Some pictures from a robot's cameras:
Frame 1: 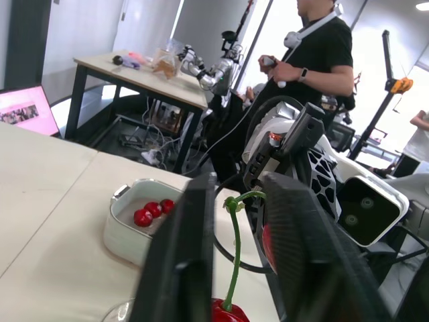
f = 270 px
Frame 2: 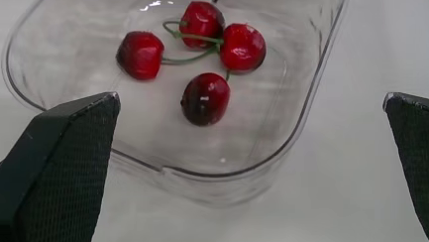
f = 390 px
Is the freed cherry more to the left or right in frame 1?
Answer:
Left.
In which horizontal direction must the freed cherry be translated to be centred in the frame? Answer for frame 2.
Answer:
Right.
